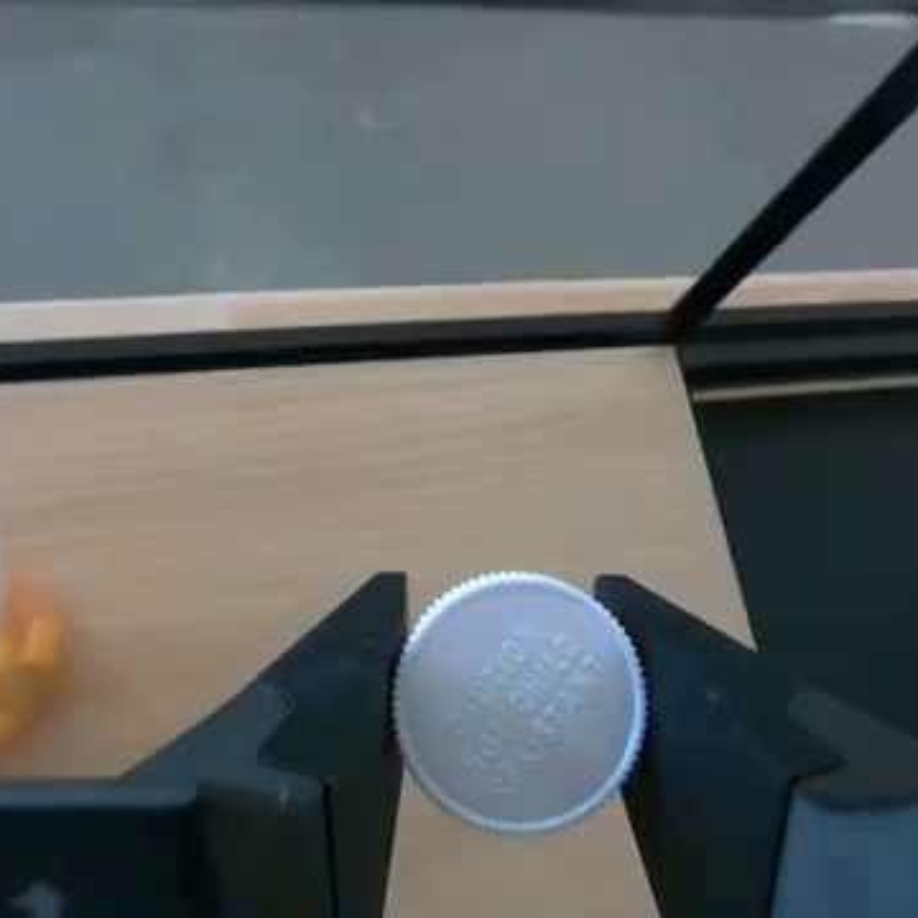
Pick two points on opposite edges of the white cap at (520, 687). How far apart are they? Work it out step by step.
True size ≈ 2.5 cm
Endpoints: (520, 575), (520, 832)
Size in pixels = 832 − 575 = 257 px
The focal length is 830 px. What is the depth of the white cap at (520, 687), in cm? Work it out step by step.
Depth = focal length × true size ÷ size in pixels = 830 × 2.5 ÷ 257 = 8.1 cm
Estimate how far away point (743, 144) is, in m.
1.463
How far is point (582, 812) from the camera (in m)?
0.080
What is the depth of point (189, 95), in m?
1.275
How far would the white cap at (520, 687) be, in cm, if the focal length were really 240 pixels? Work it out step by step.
Depth = focal length × true size ÷ size in pixels = 240 × 2.5 ÷ 257 = 2.3 cm
